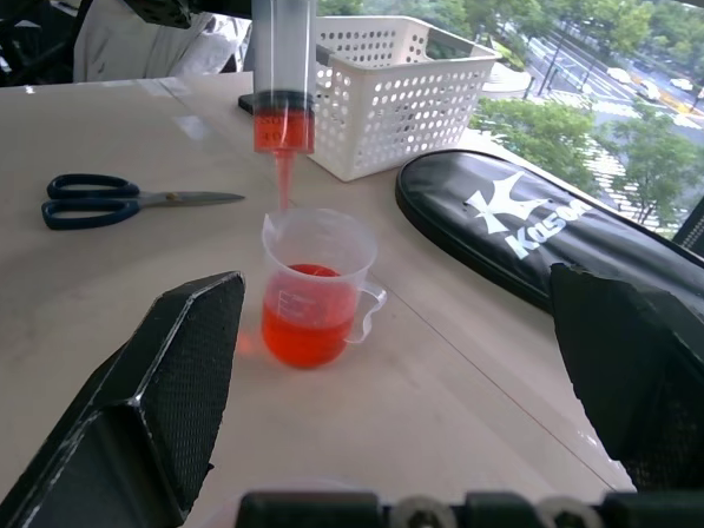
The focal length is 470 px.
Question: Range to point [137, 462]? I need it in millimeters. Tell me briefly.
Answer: Point [137, 462] is at a depth of 62 millimeters.

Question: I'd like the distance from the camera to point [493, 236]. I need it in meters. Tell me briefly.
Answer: The z-distance from the camera to point [493, 236] is 0.428 meters.

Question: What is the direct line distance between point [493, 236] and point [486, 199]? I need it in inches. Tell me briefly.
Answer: Straight-line distance, point [493, 236] to point [486, 199]: 2.7 inches.

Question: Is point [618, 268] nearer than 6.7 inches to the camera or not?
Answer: No

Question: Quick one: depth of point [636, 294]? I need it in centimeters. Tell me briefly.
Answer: In camera coordinates, point [636, 294] has a depth of 7.6 centimeters.

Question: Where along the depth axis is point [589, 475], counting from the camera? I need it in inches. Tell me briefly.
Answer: Point [589, 475] is at a depth of 11.0 inches.

